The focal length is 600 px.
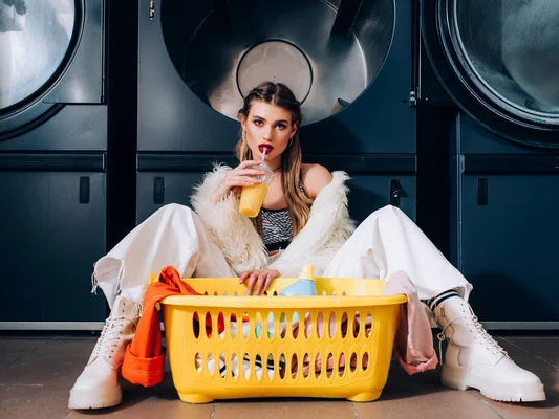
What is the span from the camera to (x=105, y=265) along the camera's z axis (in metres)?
1.27

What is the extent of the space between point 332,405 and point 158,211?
1.87ft

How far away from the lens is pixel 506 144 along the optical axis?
1669 mm

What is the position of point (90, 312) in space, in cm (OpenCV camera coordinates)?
(-51, 28, 164)

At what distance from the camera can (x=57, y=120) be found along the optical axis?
5.39ft

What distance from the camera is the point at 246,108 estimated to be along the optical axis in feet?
5.15

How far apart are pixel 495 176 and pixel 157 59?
0.99m

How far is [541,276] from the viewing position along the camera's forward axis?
1686mm

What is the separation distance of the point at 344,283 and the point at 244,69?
3.04 ft

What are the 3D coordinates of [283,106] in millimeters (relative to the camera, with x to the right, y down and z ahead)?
(11, -262, 1523)

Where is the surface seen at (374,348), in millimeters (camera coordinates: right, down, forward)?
(169, 246, 1065)

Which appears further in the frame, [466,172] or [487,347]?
[466,172]

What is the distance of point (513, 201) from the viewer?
1.68 metres

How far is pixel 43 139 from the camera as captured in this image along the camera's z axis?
164 centimetres

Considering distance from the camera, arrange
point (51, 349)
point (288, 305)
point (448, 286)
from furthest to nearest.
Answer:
point (51, 349) → point (448, 286) → point (288, 305)

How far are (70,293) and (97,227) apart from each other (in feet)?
0.63

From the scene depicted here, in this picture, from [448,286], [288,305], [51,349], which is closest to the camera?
[288,305]

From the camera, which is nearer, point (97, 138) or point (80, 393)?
point (80, 393)

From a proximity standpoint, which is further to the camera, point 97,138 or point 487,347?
point 97,138

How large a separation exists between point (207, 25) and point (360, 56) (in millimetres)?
502

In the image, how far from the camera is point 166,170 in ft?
5.38

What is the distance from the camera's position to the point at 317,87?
6.36 feet

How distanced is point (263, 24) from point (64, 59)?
2.16 ft
